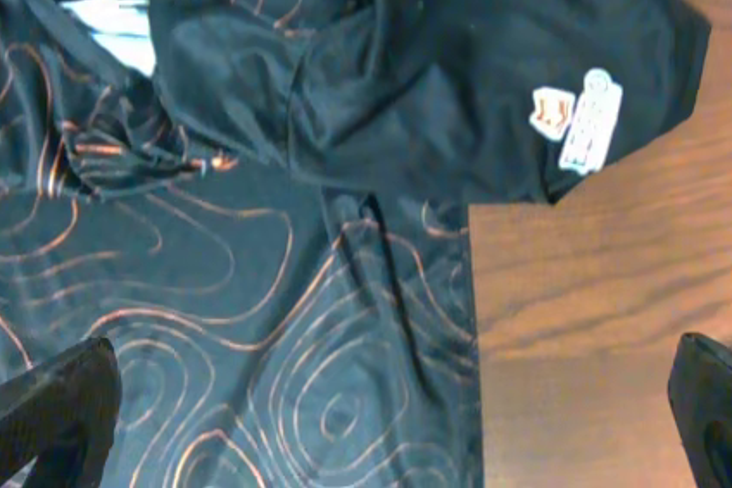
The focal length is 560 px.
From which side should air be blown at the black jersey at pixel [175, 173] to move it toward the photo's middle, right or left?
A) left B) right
A)
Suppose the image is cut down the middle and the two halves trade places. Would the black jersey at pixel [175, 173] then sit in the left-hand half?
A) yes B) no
B)
